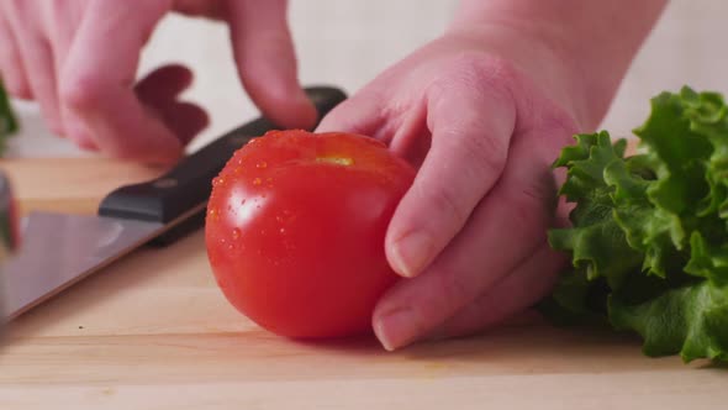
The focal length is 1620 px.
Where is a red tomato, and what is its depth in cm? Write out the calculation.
Location: (305, 230)
Opposite edges: (278, 334), (332, 133)
Span in pixels = √((332 − 278)² + (334 − 133)²) = 208 px
Actual span ≈ 6.7 cm
Depth = focal length × actual span ÷ span in pixels = 1620 × 6.7 ÷ 208 = 52.2 cm
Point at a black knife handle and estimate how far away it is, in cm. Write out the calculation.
Location: (198, 173)
Opposite edges: (101, 215), (338, 89)
Span in pixels = √((338 − 101)² + (215 − 89)²) = 268 px
Actual span ≈ 11.8 cm
Depth = focal length × actual span ÷ span in pixels = 1620 × 11.8 ÷ 268 = 71.3 cm
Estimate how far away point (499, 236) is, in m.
0.546
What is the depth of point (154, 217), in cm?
68.6
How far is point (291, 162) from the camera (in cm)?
53.2
